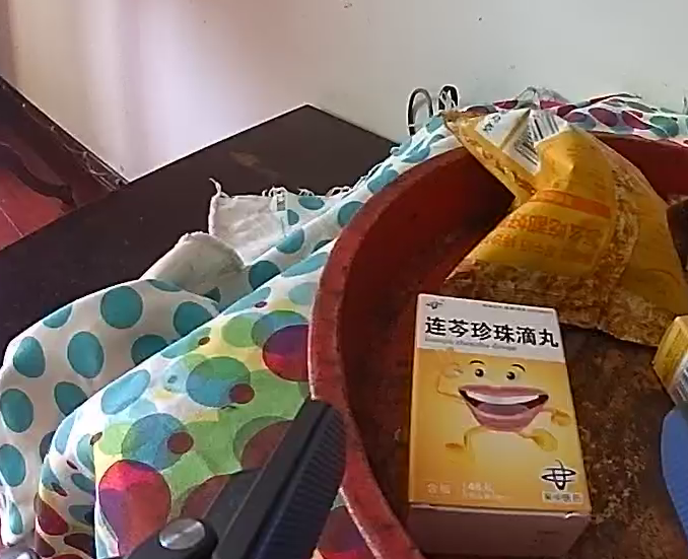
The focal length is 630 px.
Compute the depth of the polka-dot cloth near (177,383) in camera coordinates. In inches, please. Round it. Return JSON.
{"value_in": 9}
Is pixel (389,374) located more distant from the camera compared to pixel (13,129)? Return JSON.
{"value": false}
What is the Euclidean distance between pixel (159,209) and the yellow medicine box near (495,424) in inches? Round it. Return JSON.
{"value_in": 18}
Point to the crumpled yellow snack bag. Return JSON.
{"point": [572, 232]}
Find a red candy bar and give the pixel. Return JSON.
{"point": null}
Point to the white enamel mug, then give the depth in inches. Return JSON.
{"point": null, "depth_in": null}
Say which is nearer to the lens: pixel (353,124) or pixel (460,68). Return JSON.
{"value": "pixel (460,68)"}
